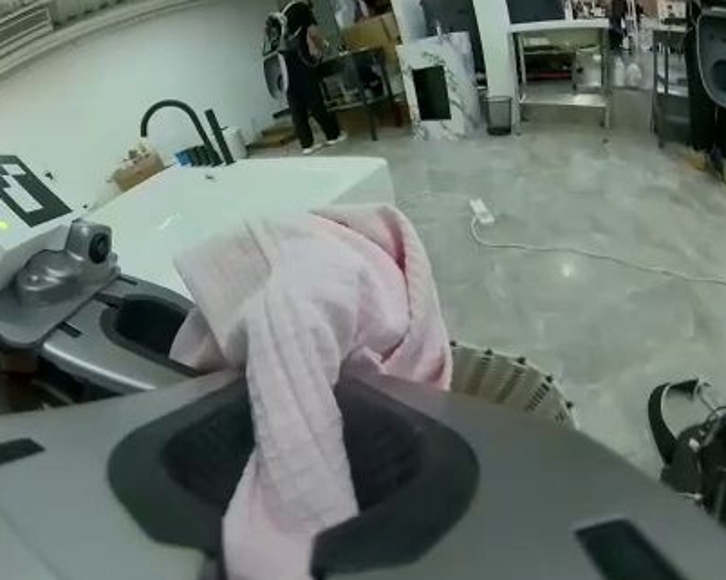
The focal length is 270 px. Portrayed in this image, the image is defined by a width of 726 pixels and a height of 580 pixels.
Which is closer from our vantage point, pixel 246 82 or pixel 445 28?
pixel 445 28

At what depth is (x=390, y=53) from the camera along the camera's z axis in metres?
2.04

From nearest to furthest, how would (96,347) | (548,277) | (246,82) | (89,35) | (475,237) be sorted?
(96,347)
(548,277)
(475,237)
(89,35)
(246,82)

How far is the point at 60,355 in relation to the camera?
0.07m

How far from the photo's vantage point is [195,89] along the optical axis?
2692mm

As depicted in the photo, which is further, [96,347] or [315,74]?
[315,74]

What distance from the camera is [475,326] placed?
835 mm

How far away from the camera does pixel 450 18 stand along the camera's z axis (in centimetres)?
171.6

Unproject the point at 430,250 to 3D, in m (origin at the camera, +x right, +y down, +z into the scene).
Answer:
(0.279, -0.155, 1.114)

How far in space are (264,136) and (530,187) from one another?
3.83 meters

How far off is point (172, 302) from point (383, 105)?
301.3 centimetres

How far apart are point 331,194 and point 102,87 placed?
4.08 metres

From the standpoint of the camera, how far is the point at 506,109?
1739 mm

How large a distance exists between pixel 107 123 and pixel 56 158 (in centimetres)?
80.3

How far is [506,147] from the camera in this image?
1.67 meters

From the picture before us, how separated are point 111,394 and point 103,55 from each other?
4416 mm

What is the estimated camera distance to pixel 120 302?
0.375 feet

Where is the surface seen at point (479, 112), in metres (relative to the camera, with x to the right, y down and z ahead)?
(1.078, -1.454, 2.013)

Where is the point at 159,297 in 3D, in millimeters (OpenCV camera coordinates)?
(-123, 9, 139)

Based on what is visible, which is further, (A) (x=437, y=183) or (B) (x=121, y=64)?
(B) (x=121, y=64)

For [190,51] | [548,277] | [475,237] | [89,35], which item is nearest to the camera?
[548,277]

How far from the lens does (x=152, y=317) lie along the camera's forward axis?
0.14 metres

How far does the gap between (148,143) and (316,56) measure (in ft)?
8.42
